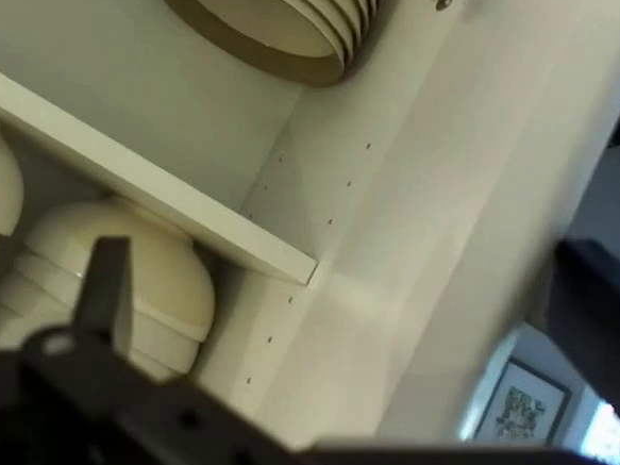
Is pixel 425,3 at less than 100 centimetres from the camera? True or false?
true
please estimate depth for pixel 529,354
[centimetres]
About 330.2 centimetres.
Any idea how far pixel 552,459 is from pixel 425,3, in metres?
I'd say 0.585 metres.
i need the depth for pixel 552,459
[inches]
4.0 inches.
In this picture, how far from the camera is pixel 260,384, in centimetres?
54.4 centimetres from the camera.
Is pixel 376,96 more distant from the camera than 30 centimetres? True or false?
true
